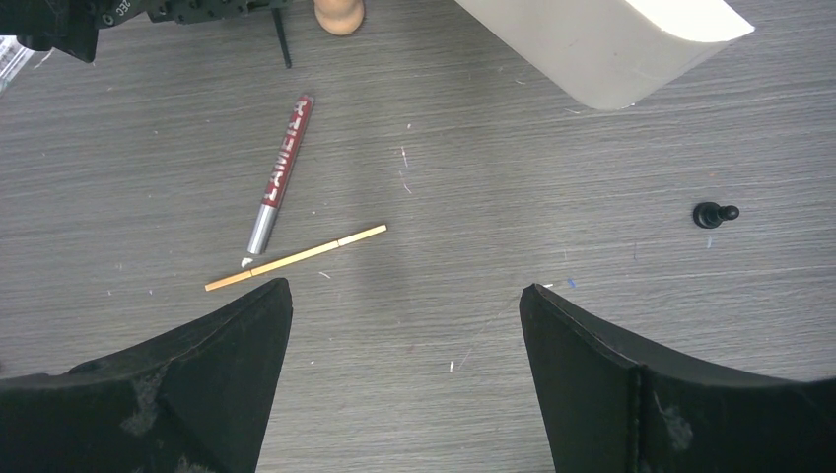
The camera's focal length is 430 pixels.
### How far does the tan pencil sit to either side of the jaws (cm)? Format: JSON Positive means right.
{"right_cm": -9.5}

### Is the black knob located at <712, 214> found on the right side of the jaws from the camera's view? Format: JSON
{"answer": true}

### In gripper-forward terms, how far away is the black knob located at <712, 214> from the tips (cm)? Format: JSON
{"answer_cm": 14.1}

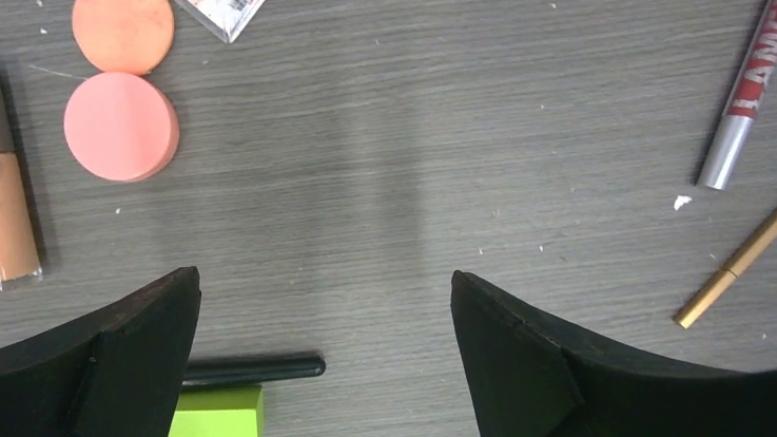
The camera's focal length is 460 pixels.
### How far does the red-and-silver pencil located at <734, 121> sit to either side of the jaws (cm)? Format: JSON Positive means right.
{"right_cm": 21.6}

### Is the gold pencil located at <764, 234> found on the right side of the jaws from the camera's view? Format: JSON
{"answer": true}

### In gripper-forward terms, how far away is the gold pencil located at <764, 234> from the tips (cm)? Format: JSON
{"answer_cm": 7.5}

